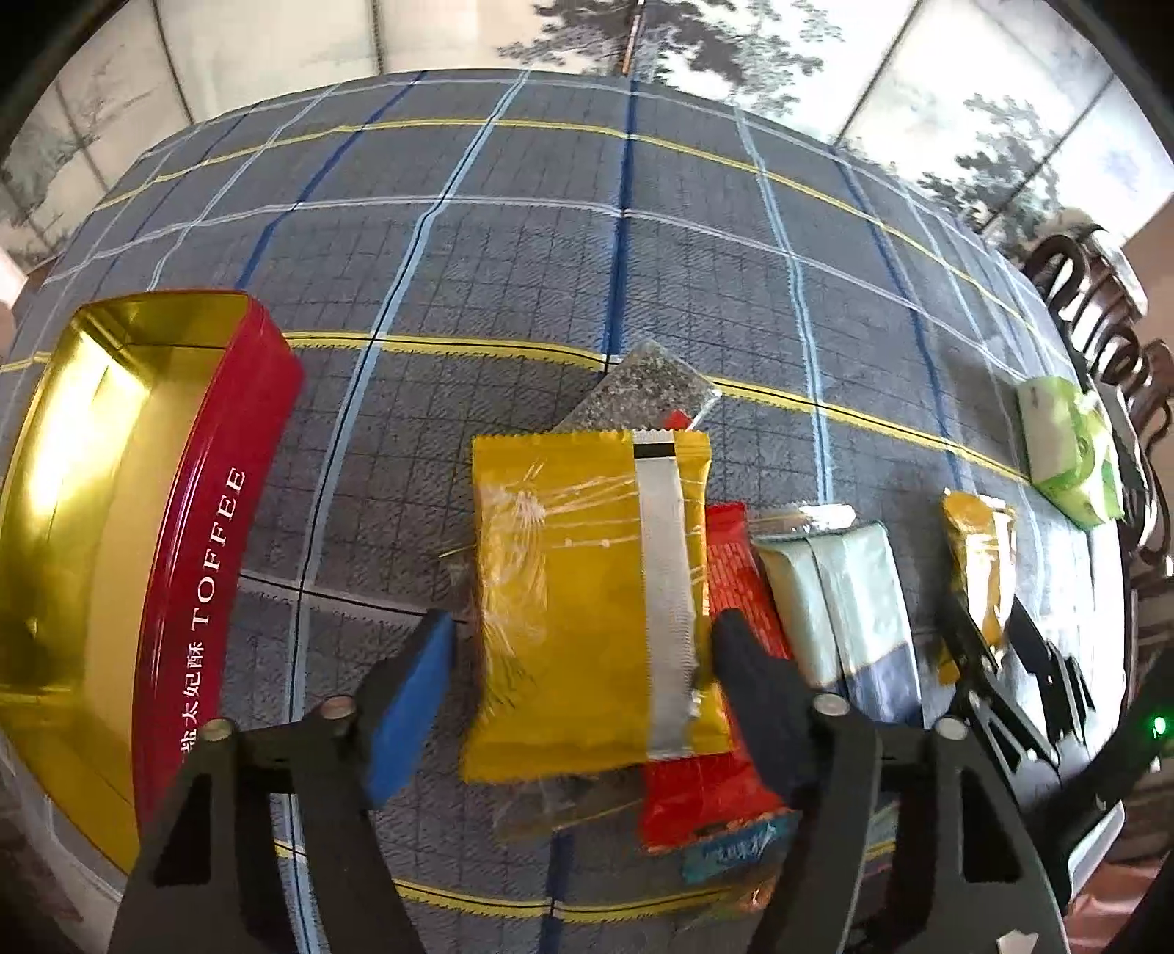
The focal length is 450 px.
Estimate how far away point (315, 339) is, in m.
0.170
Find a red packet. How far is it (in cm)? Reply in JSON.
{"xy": [723, 764], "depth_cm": 10.5}
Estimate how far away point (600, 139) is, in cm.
24.4
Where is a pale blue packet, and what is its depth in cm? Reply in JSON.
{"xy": [843, 595], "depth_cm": 12.9}
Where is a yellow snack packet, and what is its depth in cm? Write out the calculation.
Position in the image: (587, 601)
Endpoints: (476, 606), (708, 589)
Span in the image = √((708 - 476)² + (606 - 589)²) = 233 px
Real span ≈ 5.9 cm
Depth = focal length × real span / span in the image = 450 × 5.9 / 233 = 11.4 cm
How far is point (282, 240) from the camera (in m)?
0.186
